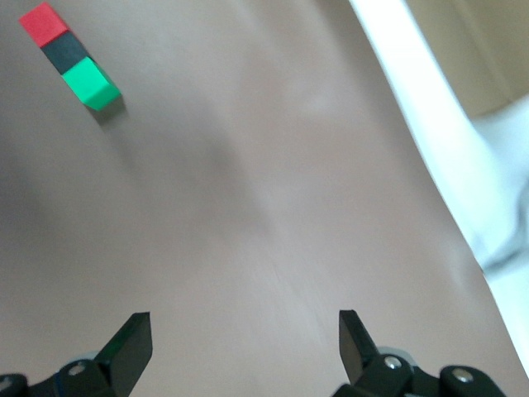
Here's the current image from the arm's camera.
Q1. What is the Euclidean distance from the gripper fingertips to the red cube located at (x=43, y=24) in centimeters? No need to be exact.
A1. 35 cm

Q2. What left-right and up-down translation of the end effector aligns it with the green cube located at (x=94, y=88), leaving depth alone in centimeters? No need to be exact.
A2. left 17 cm and up 15 cm

Q3. Along the tool's pointing axis, how far past the tip is the green cube located at (x=94, y=88) in centimeters? No need to be exact.
A3. 19 cm

